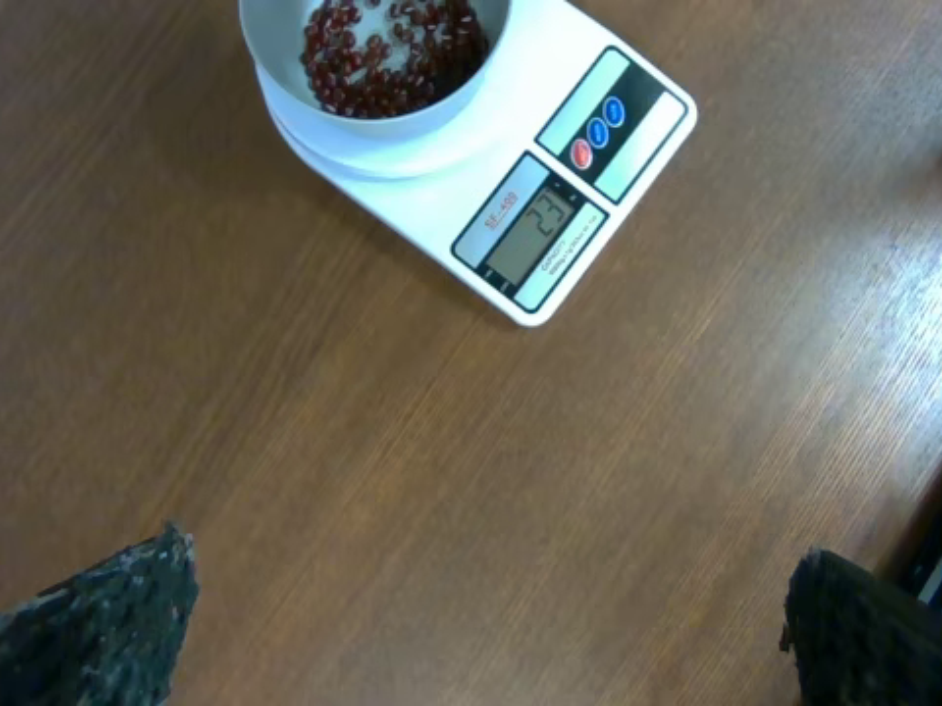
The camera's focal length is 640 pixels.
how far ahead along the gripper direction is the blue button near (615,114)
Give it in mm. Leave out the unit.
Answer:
289
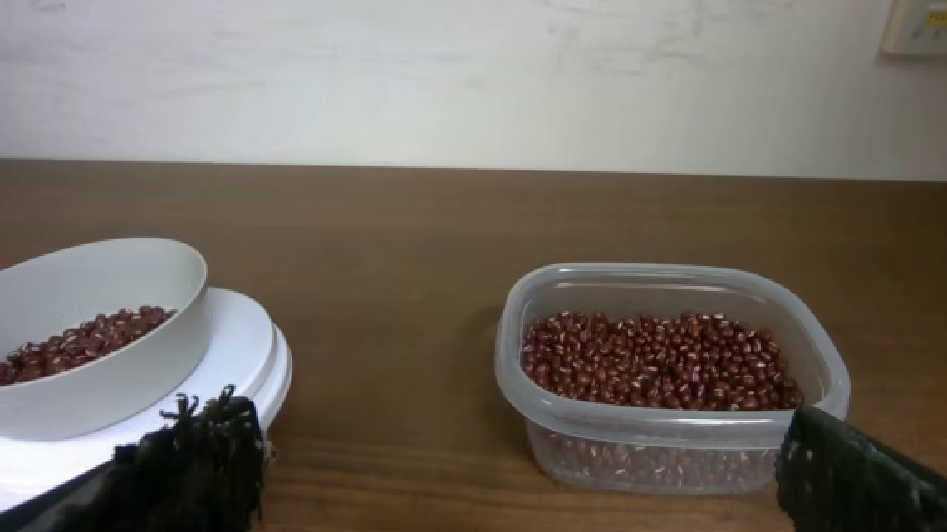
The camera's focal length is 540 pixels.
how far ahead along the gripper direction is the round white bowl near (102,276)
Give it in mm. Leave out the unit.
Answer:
200
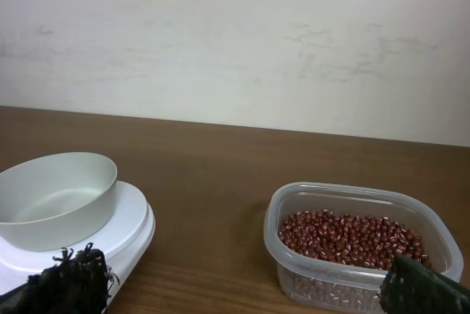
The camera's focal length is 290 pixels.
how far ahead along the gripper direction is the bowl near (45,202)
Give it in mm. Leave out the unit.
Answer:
198
